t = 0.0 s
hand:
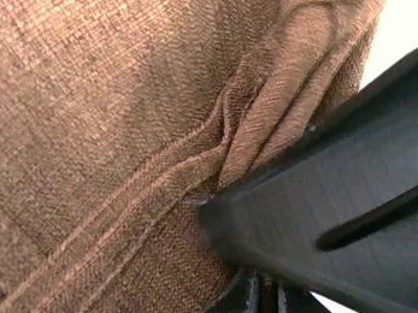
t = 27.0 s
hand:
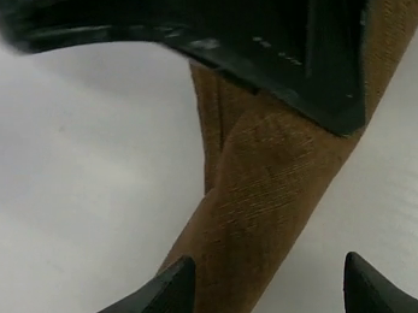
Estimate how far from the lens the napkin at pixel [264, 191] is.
The napkin at pixel [264, 191] sits about 167 mm away.
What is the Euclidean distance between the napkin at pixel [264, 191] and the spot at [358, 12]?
Best guess: 66 mm.
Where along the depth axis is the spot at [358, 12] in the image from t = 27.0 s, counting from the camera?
145 mm, roughly.
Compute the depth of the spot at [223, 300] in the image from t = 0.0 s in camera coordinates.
Its depth is about 105 mm.
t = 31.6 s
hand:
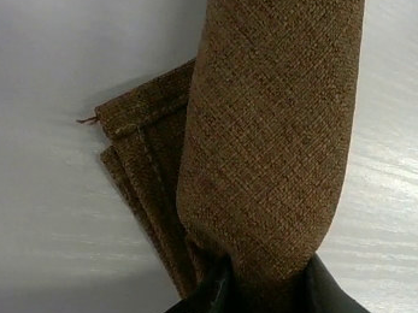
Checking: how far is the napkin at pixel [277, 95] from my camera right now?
I'd estimate 121 mm.
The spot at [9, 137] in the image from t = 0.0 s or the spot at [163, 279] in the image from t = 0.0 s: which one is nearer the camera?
The spot at [9, 137] in the image from t = 0.0 s, it seems.
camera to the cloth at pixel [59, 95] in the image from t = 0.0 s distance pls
I'd say 109 mm.
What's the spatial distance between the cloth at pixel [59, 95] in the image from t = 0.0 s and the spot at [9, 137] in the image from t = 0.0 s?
Around 14 mm.
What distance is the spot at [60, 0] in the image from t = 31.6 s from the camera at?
It's 136 mm away.
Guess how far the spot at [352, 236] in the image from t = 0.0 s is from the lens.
101 mm, roughly.
